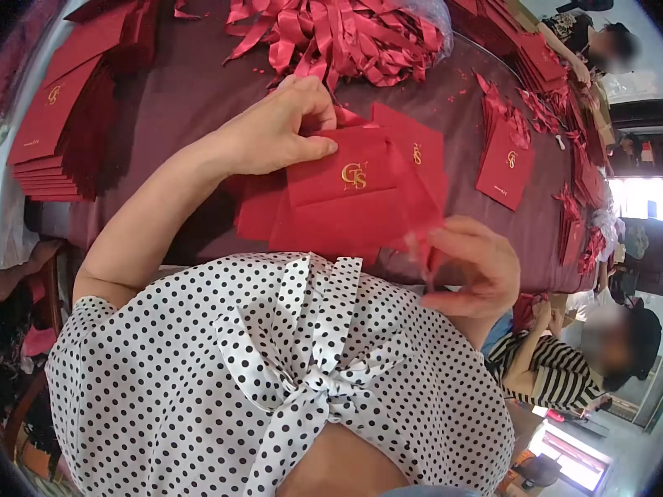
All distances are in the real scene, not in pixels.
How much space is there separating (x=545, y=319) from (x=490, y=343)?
231 mm

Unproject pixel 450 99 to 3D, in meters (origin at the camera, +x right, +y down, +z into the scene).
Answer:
(0.206, -0.259, 0.350)

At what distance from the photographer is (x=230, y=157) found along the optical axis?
0.163 m

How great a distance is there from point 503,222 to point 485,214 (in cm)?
6.4

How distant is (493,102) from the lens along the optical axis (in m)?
0.344

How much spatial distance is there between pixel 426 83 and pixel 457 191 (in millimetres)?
191

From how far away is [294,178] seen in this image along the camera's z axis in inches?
9.12

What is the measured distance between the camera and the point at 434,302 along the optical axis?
173mm

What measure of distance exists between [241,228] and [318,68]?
0.699 ft

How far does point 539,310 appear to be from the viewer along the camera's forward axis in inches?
24.18

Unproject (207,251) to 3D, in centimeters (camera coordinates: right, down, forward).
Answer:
(-13.6, 0.4, 25.7)

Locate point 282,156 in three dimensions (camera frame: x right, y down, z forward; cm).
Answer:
(-3.6, -6.8, 17.6)

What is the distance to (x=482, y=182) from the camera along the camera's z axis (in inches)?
14.38

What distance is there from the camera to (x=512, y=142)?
1.115 feet

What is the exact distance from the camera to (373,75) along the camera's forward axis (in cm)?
28.6

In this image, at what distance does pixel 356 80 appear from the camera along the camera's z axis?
0.299 m
